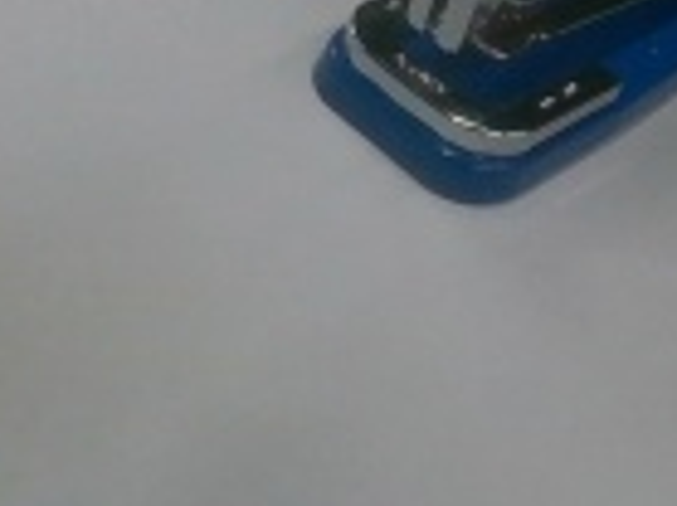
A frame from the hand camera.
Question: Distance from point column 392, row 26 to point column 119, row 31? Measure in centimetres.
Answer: ~6.5 cm

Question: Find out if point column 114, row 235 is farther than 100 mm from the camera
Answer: yes

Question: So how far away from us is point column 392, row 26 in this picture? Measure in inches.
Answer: ~9.5 in

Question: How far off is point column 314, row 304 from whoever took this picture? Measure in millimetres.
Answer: ~206 mm

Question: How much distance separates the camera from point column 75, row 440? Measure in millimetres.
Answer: ~174 mm

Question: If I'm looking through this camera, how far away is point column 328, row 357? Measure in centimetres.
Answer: ~19.8 cm

